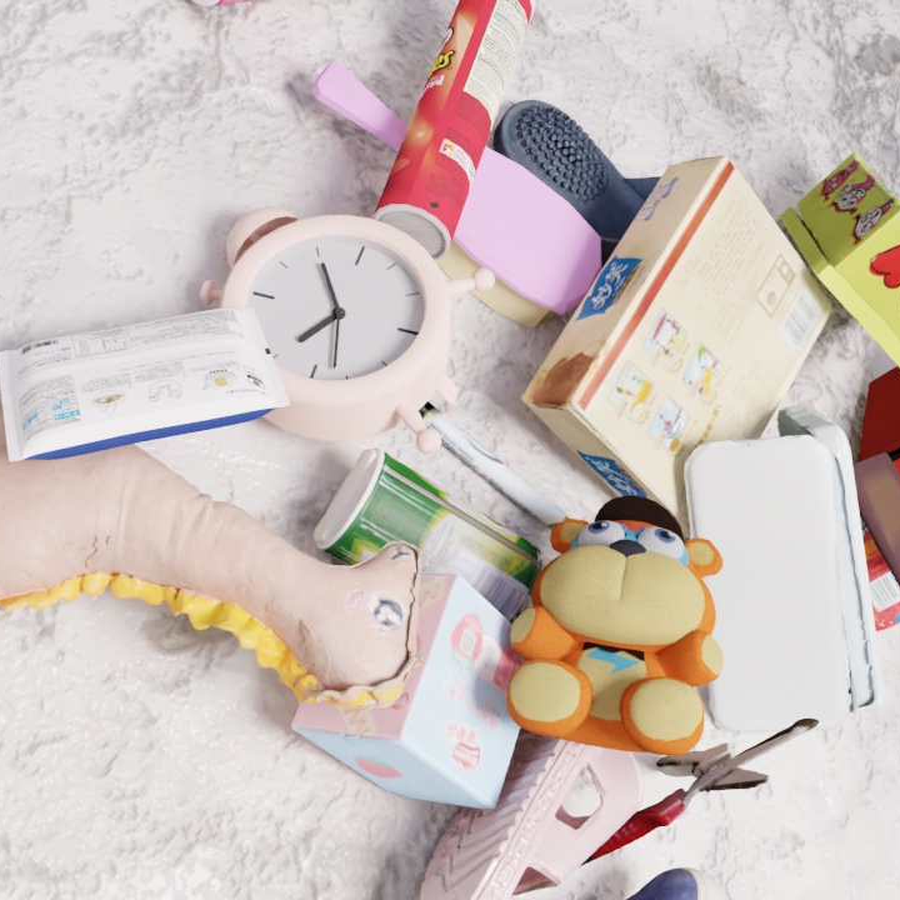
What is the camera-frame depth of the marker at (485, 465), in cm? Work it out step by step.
Edge pixels: (421, 412), (559, 523)
Real span parallel to the image plane ~ 11.5 cm
Span in the image = sqrt((559 - 421)**2 + (523 - 412)**2) = 177 px
Focal length ~ 1150 px
Distance = focal length * real span / span in the image = 1150 * 11.5 / 177 = 74.7 cm
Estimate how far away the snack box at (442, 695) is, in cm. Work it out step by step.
Edge pixels: (507, 619), (359, 775)
Real span parallel to the image plane ~ 11.7 cm
Span in the image = sqrt((507 - 359)**2 + (775 - 619)**2) = 215 px
Distance = focal length * real span / span in the image = 1150 * 11.7 / 215 = 62.6 cm
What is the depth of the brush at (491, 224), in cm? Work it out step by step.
Edge pixels: (312, 86), (584, 296)
Real span parallel to the image plane ~ 23.3 cm
Span in the image = sqrt((584 - 312)**2 + (296 - 86)**2) = 344 px
Distance = focal length * real span / span in the image = 1150 * 23.3 / 344 = 77.9 cm
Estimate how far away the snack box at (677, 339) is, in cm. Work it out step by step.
Edge pixels: (768, 212), (597, 481)
Real span parallel to the image plane ~ 21.4 cm
Span in the image = sqrt((768 - 597)**2 + (481 - 212)**2) = 319 px
Distance = focal length * real span / span in the image = 1150 * 21.4 / 319 = 77.1 cm
